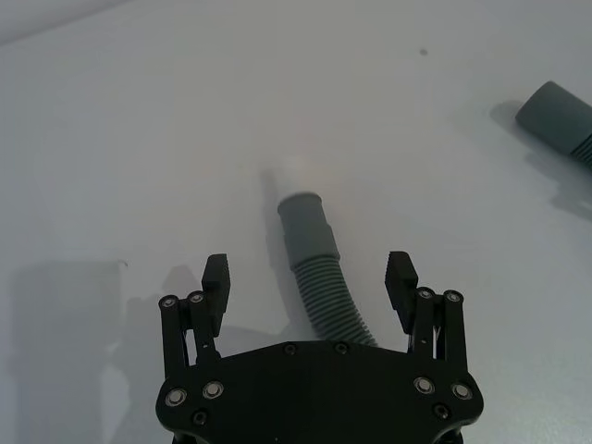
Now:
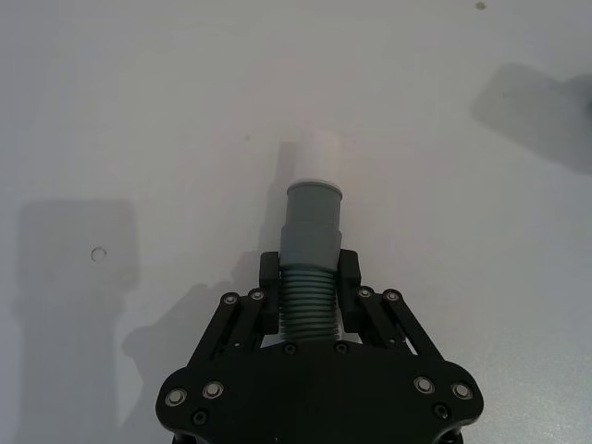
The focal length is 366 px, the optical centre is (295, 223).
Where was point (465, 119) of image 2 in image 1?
[416, 144]
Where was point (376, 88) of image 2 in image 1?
[343, 124]
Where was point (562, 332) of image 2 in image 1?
[506, 308]
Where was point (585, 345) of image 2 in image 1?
[525, 318]
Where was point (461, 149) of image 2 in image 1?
[413, 168]
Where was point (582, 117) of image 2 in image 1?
[509, 138]
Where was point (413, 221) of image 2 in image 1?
[377, 226]
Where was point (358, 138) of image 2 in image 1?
[330, 163]
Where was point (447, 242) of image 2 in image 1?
[406, 242]
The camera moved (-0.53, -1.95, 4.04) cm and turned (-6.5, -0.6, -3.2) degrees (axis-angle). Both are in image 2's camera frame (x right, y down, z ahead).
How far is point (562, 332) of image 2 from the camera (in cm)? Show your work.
Match in image 1: (506, 308)
Lens distortion: small
Corrected for the turn = (506, 308) rotated by (6.5, 0.6, 3.2) degrees = (503, 277)
Shift in x = 503 − 562 = -59 px
Pixels from centre = 503 − 295 = 208 px
Depth = (focal length × move right − pixels from centre × move ahead) / shift = (366 × (-0.53) − 208 × 4.04) / (-59) = (-193.98 − 840.32) / (-59) = -1034.3 / (-59) = 17.5 cm
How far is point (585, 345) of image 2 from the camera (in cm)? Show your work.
Match in image 1: (525, 318)
Lens distortion: small
Corrected for the turn = (525, 318) rotated by (6.5, 0.6, 3.2) degrees = (520, 288)
Shift in x = 520 − 585 = -65 px
Pixels from centre = 520 − 295 = 225 px
Depth = (focal length × move right − pixels from centre × move ahead) / shift = (366 × (-0.53) − 225 × 4.04) / (-65) = (-193.98 − 909) / (-65) = -1102.98 / (-65) = 17.0 cm
